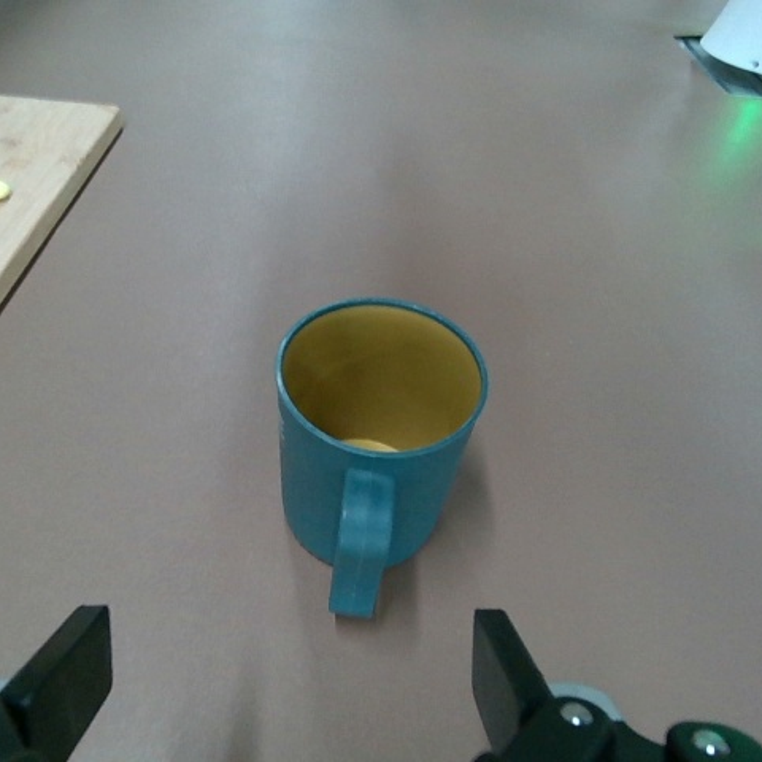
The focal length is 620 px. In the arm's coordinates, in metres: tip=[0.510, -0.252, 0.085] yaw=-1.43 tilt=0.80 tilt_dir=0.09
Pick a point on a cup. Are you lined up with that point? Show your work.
Cup: at (380, 377)
Spot straight below the gripper: (296, 710)
Gap right in the image ≈ 0.035 m
Gap up in the image ≈ 0.129 m
Image right, in the arm's axes = (cos(yaw), sin(yaw)) = (cos(-1.43), sin(-1.43)) = (0.140, -0.990)
Image up, in the arm's axes = (-sin(yaw), cos(yaw)) = (0.990, 0.140)
Move = gap right × image right + gap up × image up = 0.035 × (0.140, -0.990) + 0.129 × (0.990, 0.140) = (0.133, -0.017) m
Target = tip + move = (0.510, -0.252) + (0.133, -0.017) = (0.643, -0.269) m
Length of the move = √(0.133² + (-0.017)²) = 0.134 m
Lined up (within 0.02 m)? 0.134 ≥ 0.02, so no
